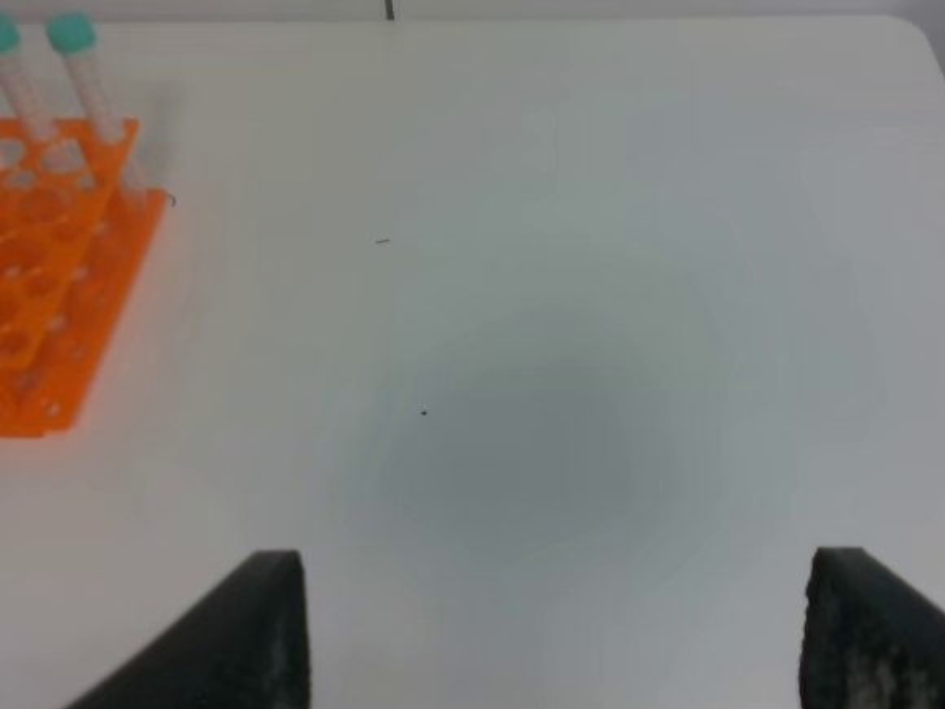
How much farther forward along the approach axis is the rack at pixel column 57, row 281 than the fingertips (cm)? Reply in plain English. Along the tool axis, the rack at pixel column 57, row 281 sits beyond the tool tip by 32.9 cm.
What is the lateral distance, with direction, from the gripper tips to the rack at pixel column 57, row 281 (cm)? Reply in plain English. The side-to-side move that centers the gripper on the rack at pixel column 57, row 281 is 21.1 cm to the left.
